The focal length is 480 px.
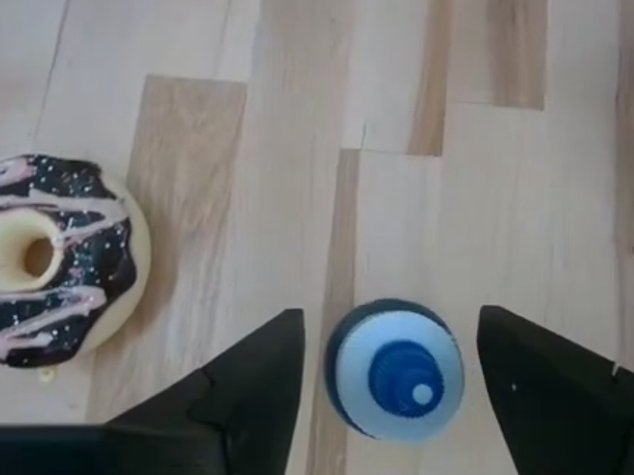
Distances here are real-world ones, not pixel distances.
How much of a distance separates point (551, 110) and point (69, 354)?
0.217m

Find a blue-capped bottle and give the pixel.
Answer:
[394, 371]

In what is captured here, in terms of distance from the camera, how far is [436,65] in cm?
20.9

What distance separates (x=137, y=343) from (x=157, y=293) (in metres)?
0.021

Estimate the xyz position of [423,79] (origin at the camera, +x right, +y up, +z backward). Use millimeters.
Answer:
(47, 70, -209)

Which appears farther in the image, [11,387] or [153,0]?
[153,0]

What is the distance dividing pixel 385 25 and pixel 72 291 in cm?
16.9

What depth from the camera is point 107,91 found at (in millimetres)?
218

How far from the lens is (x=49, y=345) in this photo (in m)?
0.173

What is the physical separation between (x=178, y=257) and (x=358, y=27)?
0.129 m

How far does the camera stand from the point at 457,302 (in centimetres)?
19.1

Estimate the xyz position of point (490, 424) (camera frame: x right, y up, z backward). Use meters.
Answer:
(0.069, -0.074, -0.182)

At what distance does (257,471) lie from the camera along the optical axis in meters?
0.071

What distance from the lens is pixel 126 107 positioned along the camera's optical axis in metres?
0.216

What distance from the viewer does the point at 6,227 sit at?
0.593 ft

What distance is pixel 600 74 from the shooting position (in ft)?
0.667

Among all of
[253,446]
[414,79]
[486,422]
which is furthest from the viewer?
[414,79]

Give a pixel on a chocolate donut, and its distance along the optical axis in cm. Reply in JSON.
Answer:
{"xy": [28, 258], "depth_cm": 18.5}

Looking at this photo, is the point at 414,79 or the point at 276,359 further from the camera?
the point at 414,79
